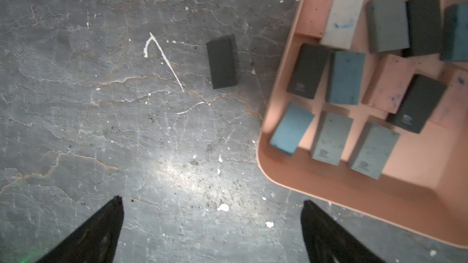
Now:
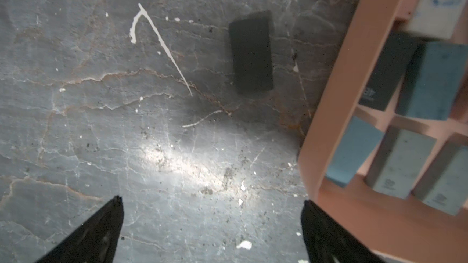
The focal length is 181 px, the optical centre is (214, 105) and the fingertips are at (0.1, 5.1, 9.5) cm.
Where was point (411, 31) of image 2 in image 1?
[324, 45]
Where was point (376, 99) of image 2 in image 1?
[306, 91]
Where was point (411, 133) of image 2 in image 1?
[334, 114]
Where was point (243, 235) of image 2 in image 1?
[222, 199]
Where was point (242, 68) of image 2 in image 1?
[216, 72]
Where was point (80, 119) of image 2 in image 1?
[108, 109]
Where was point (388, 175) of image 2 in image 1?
[321, 146]
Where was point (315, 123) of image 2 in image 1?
[269, 110]
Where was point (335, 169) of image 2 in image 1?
[283, 142]
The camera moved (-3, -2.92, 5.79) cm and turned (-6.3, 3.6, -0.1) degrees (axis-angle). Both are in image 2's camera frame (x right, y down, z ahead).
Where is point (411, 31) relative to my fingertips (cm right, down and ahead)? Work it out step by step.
Match in image 1: (324, 45)
Lens distortion: small
Corrected for the turn = (324, 45) rotated by (6.3, -3.6, 0.1) degrees = (313, 25)
Parallax in x = 313 - 411 = -98 px
Pixels from centre = 313 - 214 = 99 px
Depth = (focal length · move right - pixels from centre · move ahead) / parallax = (181 · (-3) - 99 · 5.79) / (-98) = (-543 - 573.21) / (-98) = -1116.21 / (-98) = 11.4 cm
Right of the camera ≈ 12.5 cm
Down from the camera ≈ -4.3 cm
From the fingertips = (right, down, depth) - fingertips = (12.5, -4.3, 11.4) - (0.1, 5.1, 9.5) = (12.4, -9.4, 1.9) cm
Between the fingers? no
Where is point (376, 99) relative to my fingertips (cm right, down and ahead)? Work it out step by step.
Match in image 1: (306, 91)
Lens distortion: small
Corrected for the turn = (306, 91) rotated by (6.3, -3.6, 0.1) degrees = (293, 72)
Parallax in x = 293 - 376 = -83 px
Pixels from centre = 293 - 214 = 79 px
Depth = (focal length · move right - pixels from centre · move ahead) / parallax = (181 · (-3) - 79 · 5.79) / (-83) = (-543 - 457.41) / (-83) = -1000.41 / (-83) = 12.1 cm
Right of the camera = (x - centre x) · depth / focal length = (376 - 214) · 12.1 / 181 = 10.8 cm
Down from the camera = (y - centre y) · depth / focal length = (99 - 105) · 12.1 / 181 = -0.4 cm
From the fingertips = (right, down, depth) - fingertips = (10.8, -0.4, 12.1) - (0.1, 5.1, 9.5) = (10.7, -5.5, 2.6) cm
Between the fingers? no
